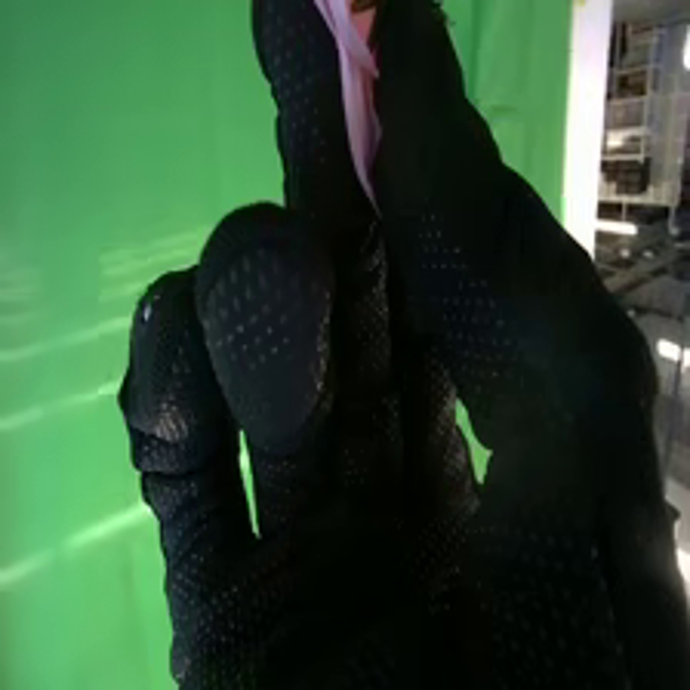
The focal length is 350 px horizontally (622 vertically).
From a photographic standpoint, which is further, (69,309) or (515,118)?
(515,118)

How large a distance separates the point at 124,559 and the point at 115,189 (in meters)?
0.385

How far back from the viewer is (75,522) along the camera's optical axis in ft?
2.034

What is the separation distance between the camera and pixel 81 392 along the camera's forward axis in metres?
0.597

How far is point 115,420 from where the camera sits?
620 mm

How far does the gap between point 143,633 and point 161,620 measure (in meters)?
0.036

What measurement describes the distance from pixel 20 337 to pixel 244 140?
40.8 cm

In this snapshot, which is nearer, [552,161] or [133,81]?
[133,81]

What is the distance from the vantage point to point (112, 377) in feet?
1.999

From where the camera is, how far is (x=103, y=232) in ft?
1.899

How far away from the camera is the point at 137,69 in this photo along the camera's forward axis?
570mm

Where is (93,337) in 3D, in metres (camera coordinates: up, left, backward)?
(0.005, 0.437, -0.592)

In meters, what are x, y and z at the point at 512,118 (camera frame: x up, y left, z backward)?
(0.309, -0.403, -0.848)

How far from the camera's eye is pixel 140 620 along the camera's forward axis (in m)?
0.680

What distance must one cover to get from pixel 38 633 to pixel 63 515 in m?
0.135

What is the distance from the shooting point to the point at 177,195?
2.019 ft

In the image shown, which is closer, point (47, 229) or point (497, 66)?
point (47, 229)

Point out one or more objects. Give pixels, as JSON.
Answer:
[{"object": "thin pink strip", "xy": [358, 112]}]
